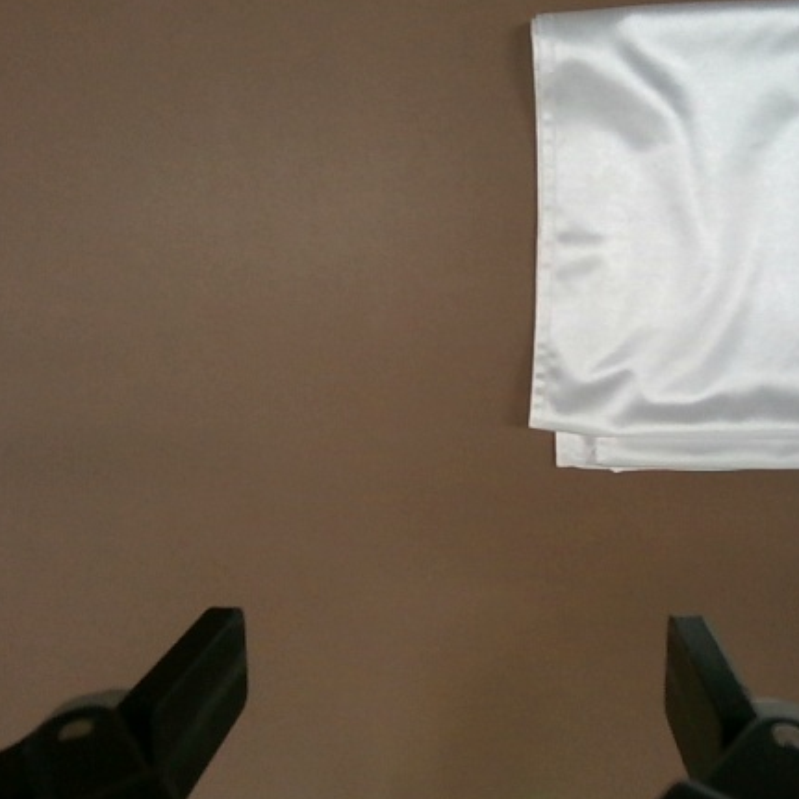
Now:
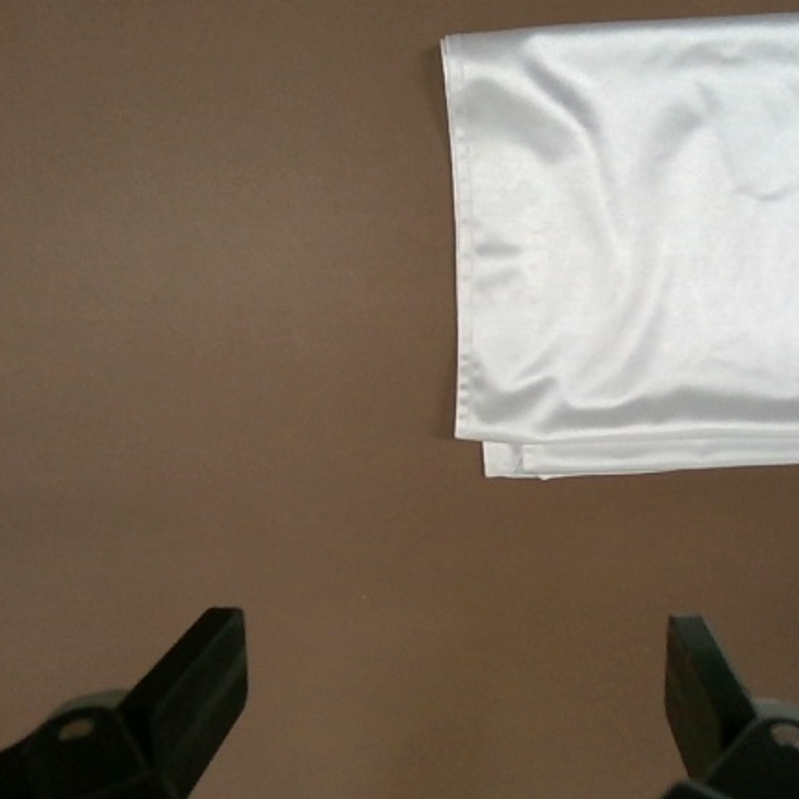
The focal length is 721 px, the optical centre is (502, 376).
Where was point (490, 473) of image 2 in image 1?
[561, 463]
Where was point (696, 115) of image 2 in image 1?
[795, 102]
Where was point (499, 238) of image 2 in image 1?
[582, 226]
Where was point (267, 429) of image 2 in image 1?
[342, 408]
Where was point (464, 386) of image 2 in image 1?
[540, 375]
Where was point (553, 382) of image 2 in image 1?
[630, 375]
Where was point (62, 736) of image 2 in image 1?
on the gripper
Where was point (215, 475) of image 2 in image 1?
[291, 451]
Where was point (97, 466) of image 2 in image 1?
[178, 437]
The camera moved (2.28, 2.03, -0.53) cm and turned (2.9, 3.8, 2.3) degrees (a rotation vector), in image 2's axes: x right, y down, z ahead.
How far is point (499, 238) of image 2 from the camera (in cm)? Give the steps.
Same point in image 1: (582, 226)
Lens distortion: small
With the camera's turn undone = (582, 226) rotated by (-2.9, -3.8, -2.3) degrees = (528, 262)
Disparity in x = 528 - 499 = 29 px
Pixels from centre = 528 - 502 = 26 px
Depth = (focal length × move right - pixels from centre × move ahead) / disparity = (721 × 2.28 - 26 × (-0.53)) / 29 = (1643.88 - (-13.78)) / 29 = 1657.66 / 29 = 57.2 cm
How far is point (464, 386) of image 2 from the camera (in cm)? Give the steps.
Same point in image 1: (540, 375)
Lens distortion: small
With the camera's turn undone = (540, 375) rotated by (-2.9, -3.8, -2.3) degrees = (493, 411)
Disparity in x = 493 - 464 = 29 px
Pixels from centre = 493 - 502 = -9 px
Depth = (focal length × move right - pixels from centre × move ahead) / disparity = (721 × 2.28 - (-9) × (-0.53)) / 29 = (1643.88 - 4.77) / 29 = 1639.11 / 29 = 56.5 cm
